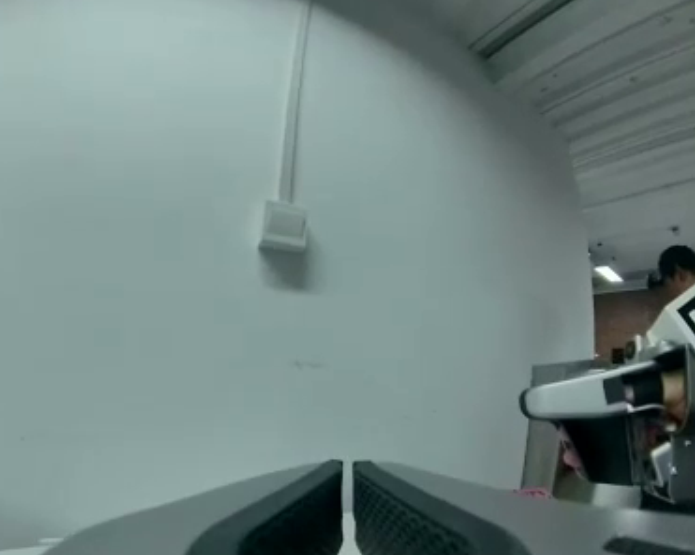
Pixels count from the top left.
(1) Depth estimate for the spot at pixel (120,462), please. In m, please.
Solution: 0.318 m.
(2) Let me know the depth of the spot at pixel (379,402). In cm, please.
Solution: About 59.7 cm from the camera.
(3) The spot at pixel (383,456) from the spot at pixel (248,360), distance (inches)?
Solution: Around 15.6 in, point to point.
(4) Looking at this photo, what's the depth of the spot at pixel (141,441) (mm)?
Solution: Looks like 346 mm.
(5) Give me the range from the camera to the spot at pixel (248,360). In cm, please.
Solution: Roughly 47.1 cm from the viewpoint.
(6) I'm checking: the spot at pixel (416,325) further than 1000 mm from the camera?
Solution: No.
